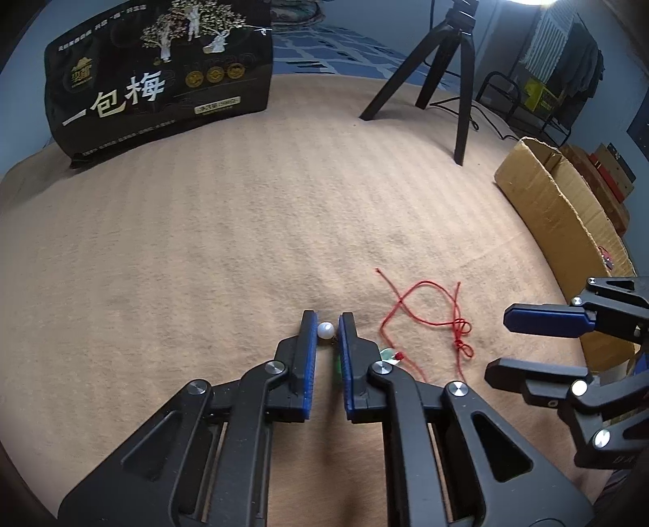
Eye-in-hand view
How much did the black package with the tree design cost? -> The photo doesn't show what the package cost, so I can't tell.
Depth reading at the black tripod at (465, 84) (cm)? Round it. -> ~19 cm
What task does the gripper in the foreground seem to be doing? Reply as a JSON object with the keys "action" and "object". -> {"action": "grasping", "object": "small white bead"}
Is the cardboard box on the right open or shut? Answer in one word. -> Open
